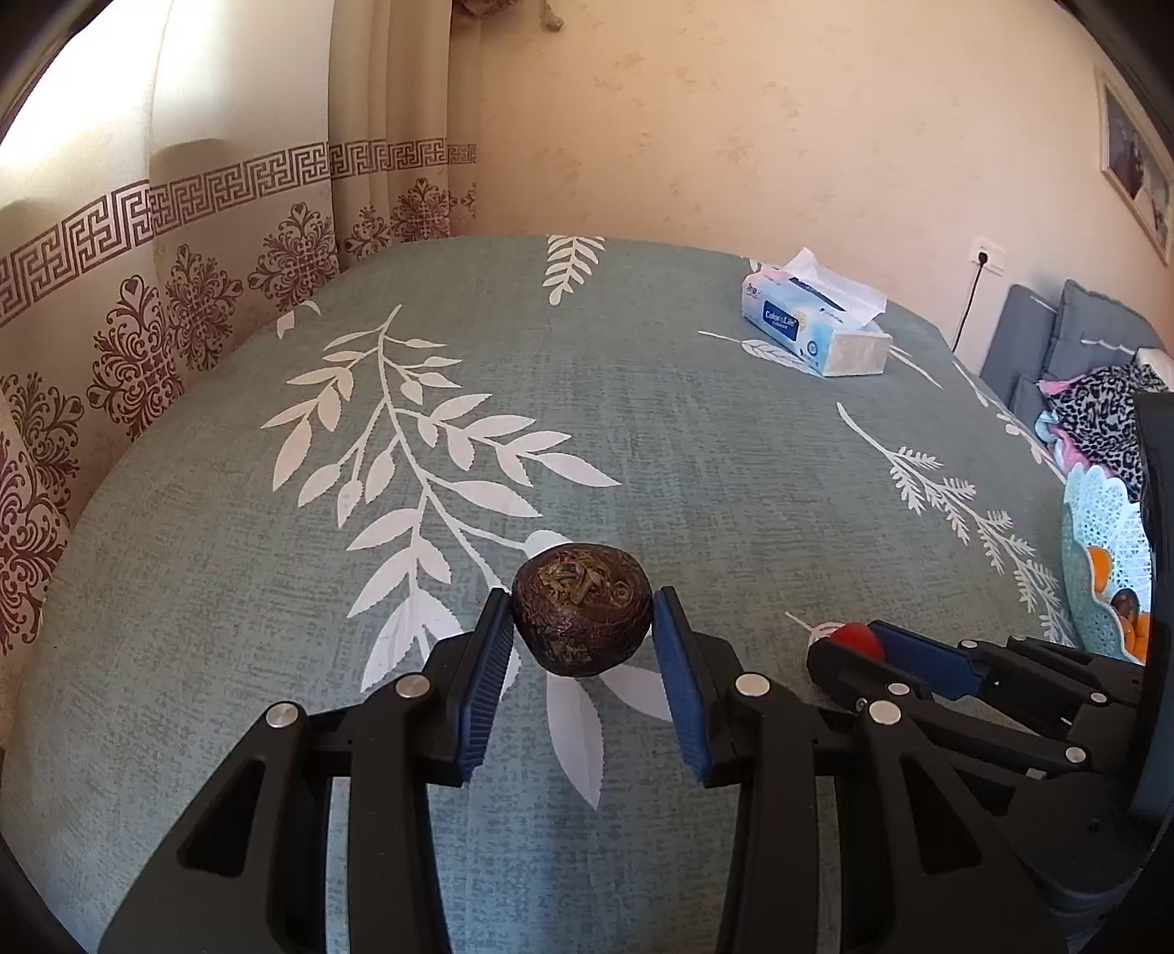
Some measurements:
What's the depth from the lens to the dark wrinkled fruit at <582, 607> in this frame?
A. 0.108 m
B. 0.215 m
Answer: A
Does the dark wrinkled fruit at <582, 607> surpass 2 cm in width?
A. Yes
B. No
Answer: A
